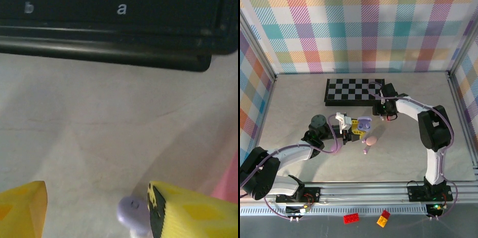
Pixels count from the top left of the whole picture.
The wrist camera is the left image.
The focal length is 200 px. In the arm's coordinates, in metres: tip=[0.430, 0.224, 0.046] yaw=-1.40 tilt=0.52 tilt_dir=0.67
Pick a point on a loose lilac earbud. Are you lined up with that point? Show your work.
Loose lilac earbud: pixel (130, 210)
Going straight down, the gripper lands at: (109, 173)
Error right in the picture ≈ 0.015 m
Error up in the picture ≈ -0.015 m
Picture right, in the arm's axes = (cos(yaw), sin(yaw)) = (cos(-1.40), sin(-1.40)) = (0.170, -0.985)
Picture up, in the arm's axes = (-sin(yaw), cos(yaw)) = (0.985, 0.170)
Move = error right · picture right + error up · picture up = 0.015 · (0.170, -0.985) + (-0.015) · (0.985, 0.170) = (-0.012, -0.017) m
Target = tip + move = (0.430, 0.224) + (-0.012, -0.017) = (0.418, 0.207) m
Length of the move = √((-0.012)² + (-0.017)²) = 0.021 m
Lined up (within 0.02 m)? 0.021 ≥ 0.02, so no
